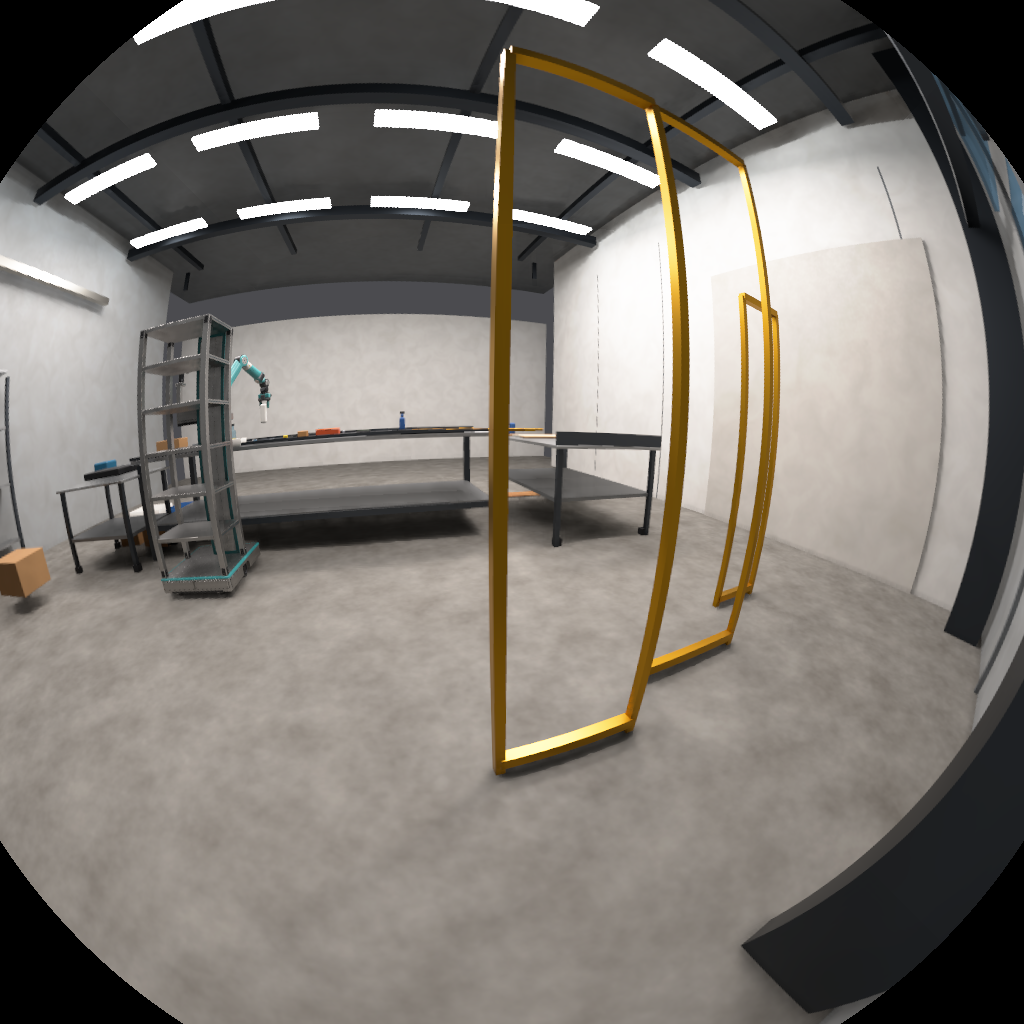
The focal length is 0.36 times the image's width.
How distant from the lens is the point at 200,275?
4.551 metres

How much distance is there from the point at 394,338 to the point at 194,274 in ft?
16.856

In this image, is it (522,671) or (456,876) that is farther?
(522,671)

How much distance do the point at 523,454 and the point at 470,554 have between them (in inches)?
283.02

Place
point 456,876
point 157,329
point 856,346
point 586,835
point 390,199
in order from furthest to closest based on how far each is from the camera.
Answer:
point 390,199 → point 856,346 → point 157,329 → point 586,835 → point 456,876

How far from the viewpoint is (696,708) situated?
3.572 feet

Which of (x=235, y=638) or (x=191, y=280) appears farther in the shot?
(x=191, y=280)

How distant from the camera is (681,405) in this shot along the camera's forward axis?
0.768 metres

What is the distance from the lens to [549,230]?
4.695 m

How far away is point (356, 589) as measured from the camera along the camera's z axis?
200.2cm

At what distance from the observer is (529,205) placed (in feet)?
14.314

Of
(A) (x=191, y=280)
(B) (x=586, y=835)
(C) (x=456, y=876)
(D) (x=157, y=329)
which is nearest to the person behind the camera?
(C) (x=456, y=876)

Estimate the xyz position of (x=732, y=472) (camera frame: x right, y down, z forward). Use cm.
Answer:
(233.8, -41.9, 339.3)

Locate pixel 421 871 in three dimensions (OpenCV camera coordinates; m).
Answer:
(-0.212, 0.844, 0.546)

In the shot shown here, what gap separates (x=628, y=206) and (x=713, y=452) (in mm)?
4126

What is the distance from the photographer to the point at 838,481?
222.6 cm

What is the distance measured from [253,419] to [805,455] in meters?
9.975

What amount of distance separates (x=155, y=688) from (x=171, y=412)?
1661mm

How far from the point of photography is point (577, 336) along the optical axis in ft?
20.122

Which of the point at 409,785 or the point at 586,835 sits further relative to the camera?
the point at 409,785

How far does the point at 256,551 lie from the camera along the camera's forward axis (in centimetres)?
221.8

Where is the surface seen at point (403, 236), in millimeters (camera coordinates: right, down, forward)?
(-2004, -5089, 5236)

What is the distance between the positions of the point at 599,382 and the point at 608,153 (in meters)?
3.636
